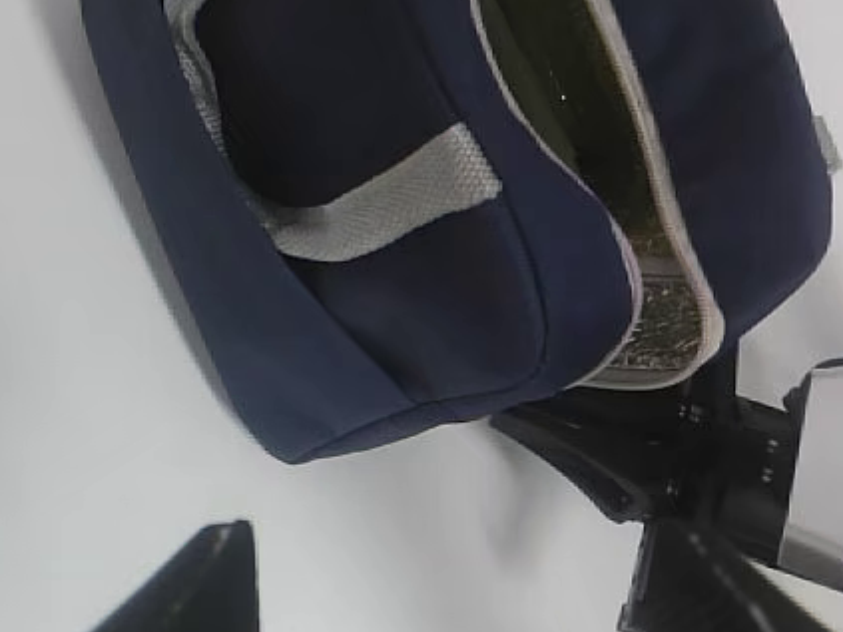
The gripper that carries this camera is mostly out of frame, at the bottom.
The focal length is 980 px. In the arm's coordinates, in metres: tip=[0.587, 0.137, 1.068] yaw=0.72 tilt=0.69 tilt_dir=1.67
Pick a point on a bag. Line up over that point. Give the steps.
Bag: at (473, 148)
Spot straight below the gripper: (96, 542)
Offset right in the picture ~ 0.055 m
Offset up in the picture ~ 0.104 m
Picture right, in the arm's axes = (cos(yaw), sin(yaw)) = (cos(0.72), sin(0.72)) = (0.752, 0.659)
Picture up, in the arm's axes = (-sin(yaw), cos(yaw)) = (-0.659, 0.752)
Move = offset right * picture right + offset up * picture up = 0.055 * (0.752, 0.659) + 0.104 * (-0.659, 0.752) = (-0.027, 0.114) m
Goal = tip + move = (0.587, 0.137) + (-0.027, 0.114) = (0.560, 0.251) m
Length of the move = sqrt((-0.027)**2 + 0.114**2) = 0.117 m
Lined up to begin with (within 0.02 m)? 0.117 >= 0.02, so no
